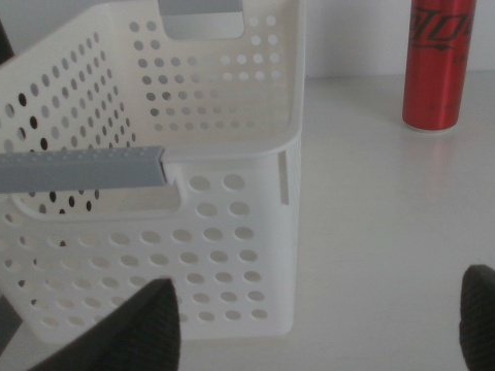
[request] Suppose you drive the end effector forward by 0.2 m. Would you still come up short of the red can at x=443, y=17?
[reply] Yep
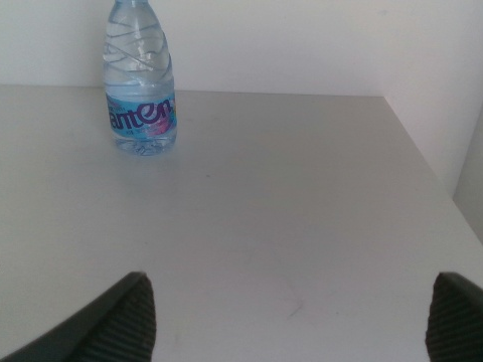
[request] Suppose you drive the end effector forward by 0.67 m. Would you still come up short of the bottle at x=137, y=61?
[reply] Nope
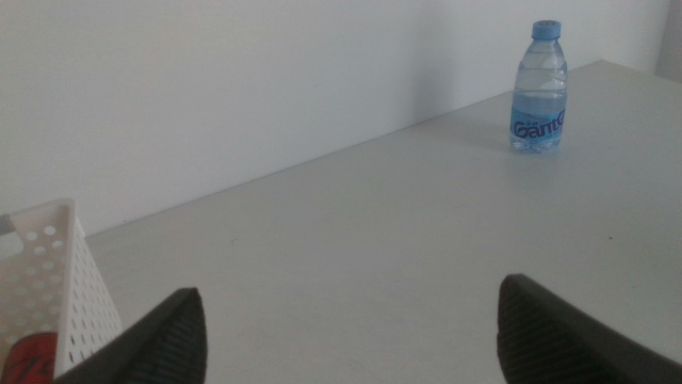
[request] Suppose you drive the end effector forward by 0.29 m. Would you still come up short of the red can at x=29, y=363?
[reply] Nope
